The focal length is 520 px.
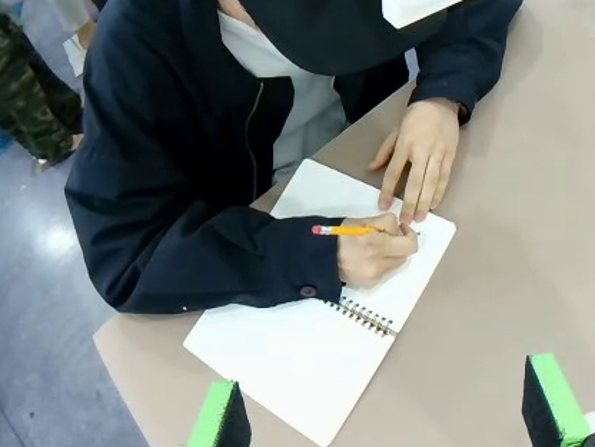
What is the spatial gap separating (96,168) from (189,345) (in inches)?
9.13

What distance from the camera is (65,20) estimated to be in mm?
1935

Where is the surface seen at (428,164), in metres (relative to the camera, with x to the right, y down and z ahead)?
(0.144, -0.066, 0.559)

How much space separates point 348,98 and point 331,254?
305 mm

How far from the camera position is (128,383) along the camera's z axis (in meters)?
0.60

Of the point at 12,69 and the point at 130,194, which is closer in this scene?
the point at 130,194

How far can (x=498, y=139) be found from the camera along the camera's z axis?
597 mm

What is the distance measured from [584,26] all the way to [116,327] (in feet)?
2.52

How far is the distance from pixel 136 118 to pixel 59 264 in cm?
147.0

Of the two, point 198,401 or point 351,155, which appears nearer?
point 198,401

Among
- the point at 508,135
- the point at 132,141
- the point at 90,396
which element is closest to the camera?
the point at 132,141

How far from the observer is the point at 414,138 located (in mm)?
572

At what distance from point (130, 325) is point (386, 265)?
0.33 meters

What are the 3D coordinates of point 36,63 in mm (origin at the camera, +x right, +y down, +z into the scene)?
(-981, -588, 1707)

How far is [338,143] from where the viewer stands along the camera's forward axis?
2.145 ft

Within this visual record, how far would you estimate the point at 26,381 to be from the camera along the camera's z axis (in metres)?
1.64

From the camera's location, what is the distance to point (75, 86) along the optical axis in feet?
7.14

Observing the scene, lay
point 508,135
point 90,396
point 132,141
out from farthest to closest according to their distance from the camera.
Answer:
point 90,396
point 508,135
point 132,141

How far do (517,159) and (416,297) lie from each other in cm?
20.8

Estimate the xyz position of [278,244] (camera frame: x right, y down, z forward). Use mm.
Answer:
(-21, 22, 552)

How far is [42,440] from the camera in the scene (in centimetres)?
153.7

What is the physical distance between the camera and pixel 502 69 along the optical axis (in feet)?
2.08
